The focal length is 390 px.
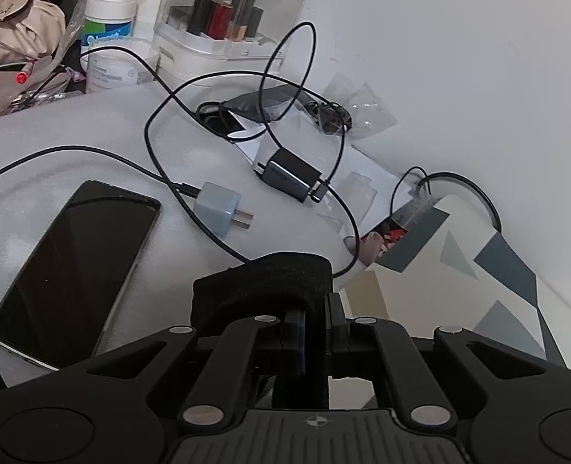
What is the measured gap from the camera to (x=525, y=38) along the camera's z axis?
0.36 metres

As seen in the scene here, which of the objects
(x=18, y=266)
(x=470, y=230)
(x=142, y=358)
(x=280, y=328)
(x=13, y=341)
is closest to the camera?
(x=142, y=358)

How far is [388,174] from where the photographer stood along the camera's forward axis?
513 millimetres

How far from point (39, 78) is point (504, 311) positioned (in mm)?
696

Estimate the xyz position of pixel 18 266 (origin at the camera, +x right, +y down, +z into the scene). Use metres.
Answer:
(-0.199, 0.029, 0.239)

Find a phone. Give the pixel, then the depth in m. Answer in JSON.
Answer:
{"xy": [73, 272], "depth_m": 0.246}

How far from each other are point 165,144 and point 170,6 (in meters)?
0.26

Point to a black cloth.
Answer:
[261,282]

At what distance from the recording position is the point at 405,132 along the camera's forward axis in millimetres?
526

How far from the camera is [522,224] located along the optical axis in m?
0.46

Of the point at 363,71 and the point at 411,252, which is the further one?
the point at 363,71

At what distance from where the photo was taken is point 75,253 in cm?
25.7

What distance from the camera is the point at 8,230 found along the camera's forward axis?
0.25m

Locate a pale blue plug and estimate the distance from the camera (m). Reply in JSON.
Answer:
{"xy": [220, 209], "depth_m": 0.309}

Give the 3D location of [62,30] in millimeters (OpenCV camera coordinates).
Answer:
(-395, -337, 526)

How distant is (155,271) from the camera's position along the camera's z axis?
28.2 centimetres

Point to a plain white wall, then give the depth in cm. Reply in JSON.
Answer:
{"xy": [522, 21], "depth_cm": 35.7}

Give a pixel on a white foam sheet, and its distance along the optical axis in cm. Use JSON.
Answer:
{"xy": [52, 137], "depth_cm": 34.4}

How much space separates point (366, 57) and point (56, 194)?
446 mm

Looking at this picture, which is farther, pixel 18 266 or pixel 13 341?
pixel 18 266

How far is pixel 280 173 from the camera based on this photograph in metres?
0.41

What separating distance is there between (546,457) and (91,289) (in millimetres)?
265
